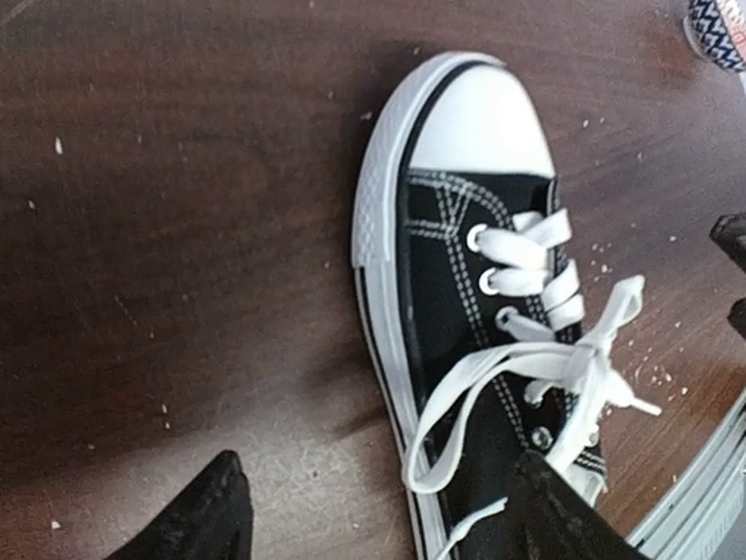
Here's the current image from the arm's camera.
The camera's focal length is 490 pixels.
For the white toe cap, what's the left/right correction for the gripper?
Right by 1.5 in.
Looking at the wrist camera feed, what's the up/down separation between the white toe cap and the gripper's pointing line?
Up by 1.8 in.
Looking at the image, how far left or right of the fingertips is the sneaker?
Right by 1.7 in.
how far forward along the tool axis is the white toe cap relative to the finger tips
4.6 in.
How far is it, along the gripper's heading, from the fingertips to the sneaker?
3.6 in.
